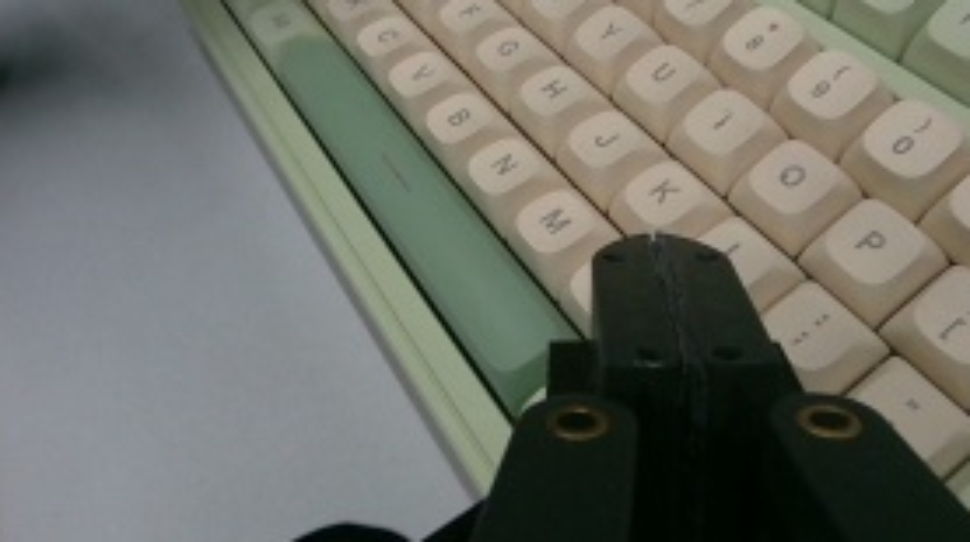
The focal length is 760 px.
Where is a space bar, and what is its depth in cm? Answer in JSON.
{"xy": [492, 305], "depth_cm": 13.9}
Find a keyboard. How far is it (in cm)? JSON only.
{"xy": [579, 43], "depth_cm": 17.0}
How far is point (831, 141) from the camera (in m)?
0.142
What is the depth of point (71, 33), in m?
0.271
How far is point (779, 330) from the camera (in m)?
0.123
